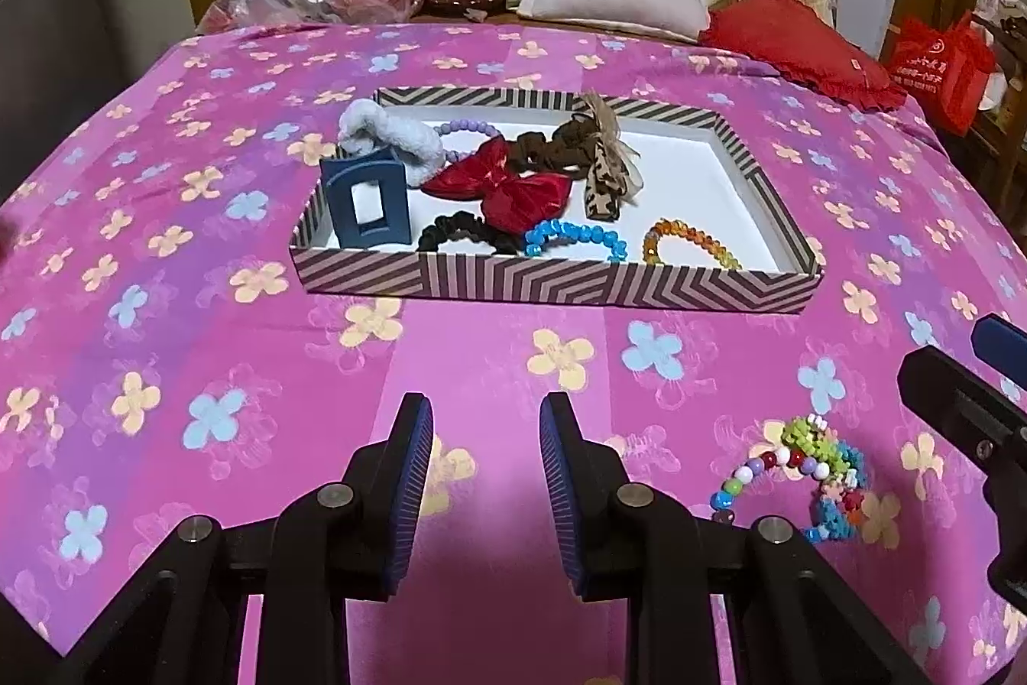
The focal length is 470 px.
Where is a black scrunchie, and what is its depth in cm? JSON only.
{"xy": [464, 222], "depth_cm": 29.9}
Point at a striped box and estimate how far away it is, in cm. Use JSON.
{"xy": [324, 271], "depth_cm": 26.1}
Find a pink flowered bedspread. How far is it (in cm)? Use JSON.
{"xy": [145, 367], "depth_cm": 23.3}
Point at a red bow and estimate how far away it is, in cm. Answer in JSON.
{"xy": [515, 201], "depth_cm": 31.2}
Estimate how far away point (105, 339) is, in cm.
24.4
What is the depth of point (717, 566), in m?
0.060
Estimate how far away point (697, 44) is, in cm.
79.6
